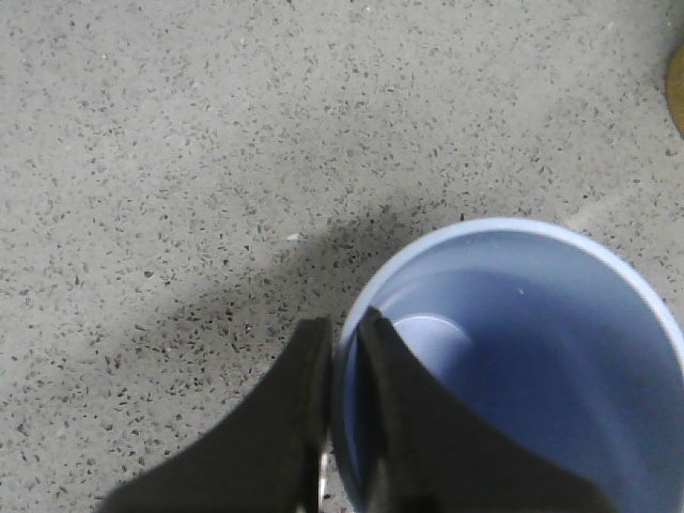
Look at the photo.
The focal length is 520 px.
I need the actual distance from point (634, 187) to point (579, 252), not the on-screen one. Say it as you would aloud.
twelve centimetres
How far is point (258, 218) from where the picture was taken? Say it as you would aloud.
twenty-two centimetres
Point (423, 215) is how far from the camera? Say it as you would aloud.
twenty-three centimetres
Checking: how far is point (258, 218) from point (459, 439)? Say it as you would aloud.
sixteen centimetres
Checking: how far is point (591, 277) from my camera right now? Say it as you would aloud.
fourteen centimetres
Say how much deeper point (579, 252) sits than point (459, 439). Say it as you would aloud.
six centimetres
